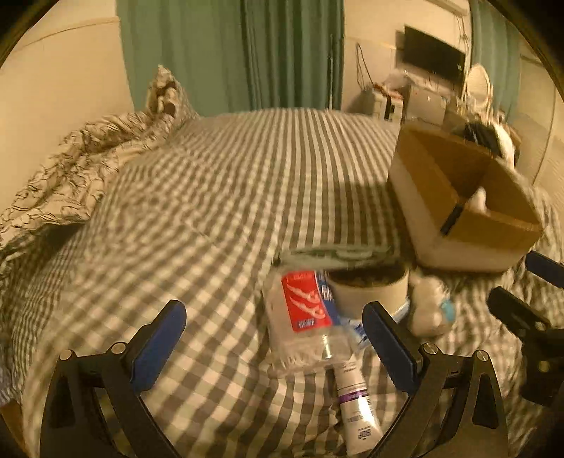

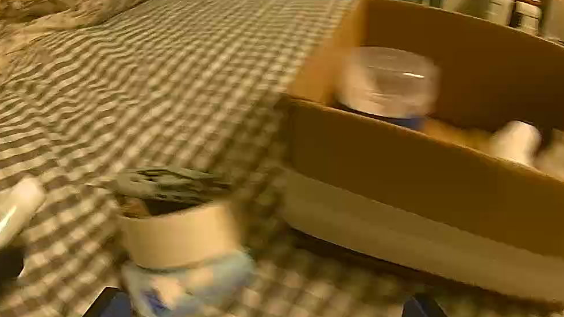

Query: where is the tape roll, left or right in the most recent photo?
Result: left
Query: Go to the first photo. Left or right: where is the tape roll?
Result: right
